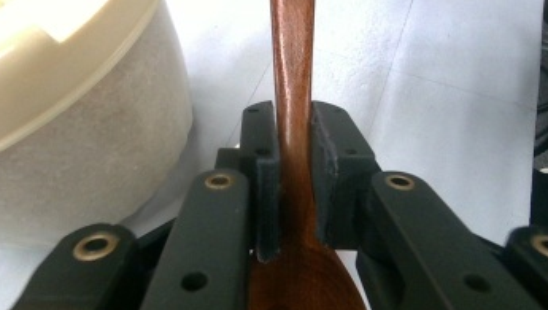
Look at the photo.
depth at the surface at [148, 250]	7 cm
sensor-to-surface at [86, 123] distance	13 cm
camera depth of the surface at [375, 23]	30 cm
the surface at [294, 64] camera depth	10 cm
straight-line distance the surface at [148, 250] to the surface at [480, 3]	36 cm
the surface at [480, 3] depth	31 cm
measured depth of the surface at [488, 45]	29 cm
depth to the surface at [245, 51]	29 cm
